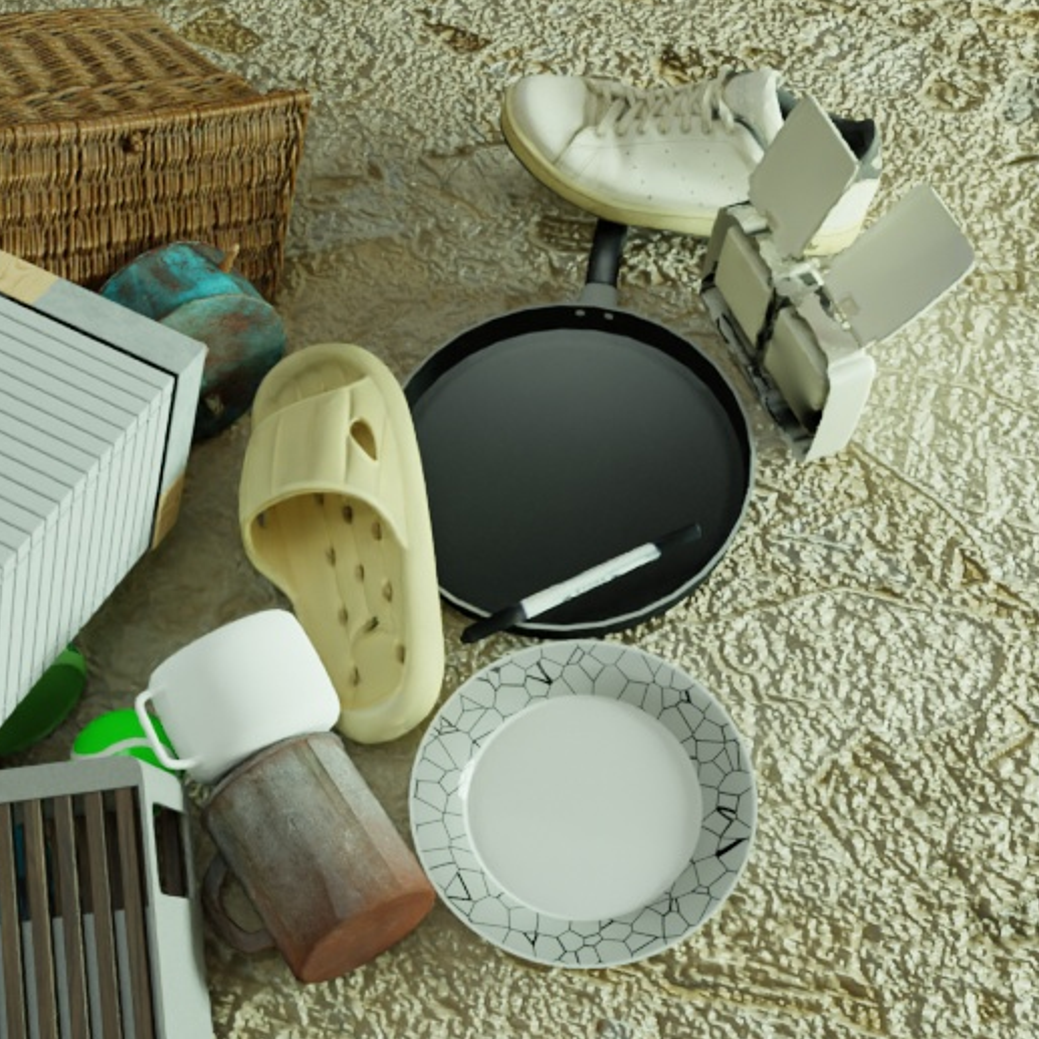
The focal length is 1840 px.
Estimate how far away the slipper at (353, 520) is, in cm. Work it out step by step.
Edges: (313, 346), (368, 745)
True span parallel to the image plane ~ 23.5 cm
Apparent span = sqrt((368 - 313)**2 + (745 - 346)**2) = 403 px
Distance from the camera = focal length * true span / apparent span = 1840 * 23.5 / 403 = 107.3 cm
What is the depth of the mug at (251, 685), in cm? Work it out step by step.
Edges: (145, 733), (320, 658)
True span parallel to the image plane ~ 10.5 cm
Apparent span = sqrt((320 - 145)**2 + (733 - 658)**2) = 190 px
Distance from the camera = focal length * true span / apparent span = 1840 * 10.5 / 190 = 101.7 cm
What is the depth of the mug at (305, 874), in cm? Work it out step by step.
Edges: (252, 754), (378, 955)
True span parallel to the image plane ~ 12.8 cm
Apparent span = sqrt((378 - 252)**2 + (955 - 754)**2) = 237 px
Distance from the camera = focal length * true span / apparent span = 1840 * 12.8 / 237 = 99.4 cm
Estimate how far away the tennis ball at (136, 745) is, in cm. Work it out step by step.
Edges: (71, 745), (186, 801)
True span parallel to the image plane ~ 7.3 cm
Apparent span = sqrt((186 - 71)**2 + (801 - 745)**2) = 128 px
Distance from the camera = focal length * true span / apparent span = 1840 * 7.3 / 128 = 104.9 cm
